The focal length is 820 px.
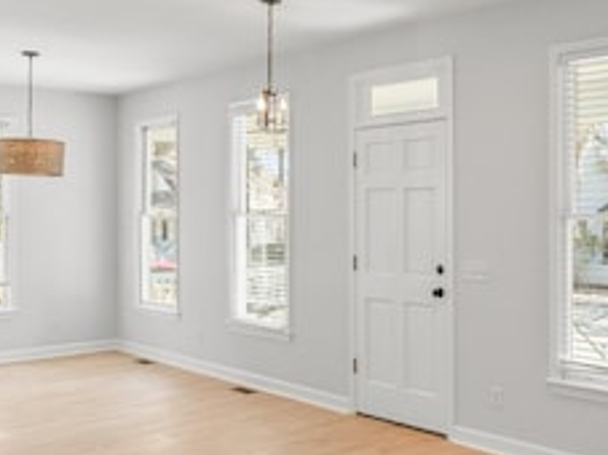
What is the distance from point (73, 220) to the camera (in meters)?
8.99

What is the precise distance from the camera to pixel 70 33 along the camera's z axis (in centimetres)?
618

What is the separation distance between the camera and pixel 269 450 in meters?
5.23

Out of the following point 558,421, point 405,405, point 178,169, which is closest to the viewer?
point 558,421

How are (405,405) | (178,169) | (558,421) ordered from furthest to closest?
(178,169), (405,405), (558,421)

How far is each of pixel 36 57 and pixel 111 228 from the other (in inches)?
99.3

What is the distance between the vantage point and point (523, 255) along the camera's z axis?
477cm

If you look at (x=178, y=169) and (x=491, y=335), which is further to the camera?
(x=178, y=169)

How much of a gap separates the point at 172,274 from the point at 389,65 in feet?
12.3

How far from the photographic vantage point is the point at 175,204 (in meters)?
8.32

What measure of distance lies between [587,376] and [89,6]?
149 inches

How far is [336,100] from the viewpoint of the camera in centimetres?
624

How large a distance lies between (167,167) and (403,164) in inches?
140

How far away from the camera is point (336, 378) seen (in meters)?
6.30

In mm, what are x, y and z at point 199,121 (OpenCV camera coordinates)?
(-919, -989, 7847)

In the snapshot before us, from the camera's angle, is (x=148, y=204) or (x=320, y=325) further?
(x=148, y=204)

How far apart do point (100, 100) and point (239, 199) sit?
255 centimetres

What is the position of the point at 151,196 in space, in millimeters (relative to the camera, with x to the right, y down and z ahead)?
(-1509, -323, 8792)

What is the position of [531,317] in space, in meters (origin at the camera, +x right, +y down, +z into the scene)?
(1.37, 0.54, 4.73)

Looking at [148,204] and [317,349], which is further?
[148,204]

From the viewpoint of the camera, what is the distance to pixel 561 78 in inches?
177

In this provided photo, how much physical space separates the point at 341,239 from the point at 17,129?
4033mm

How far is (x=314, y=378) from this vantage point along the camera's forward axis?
6.51m
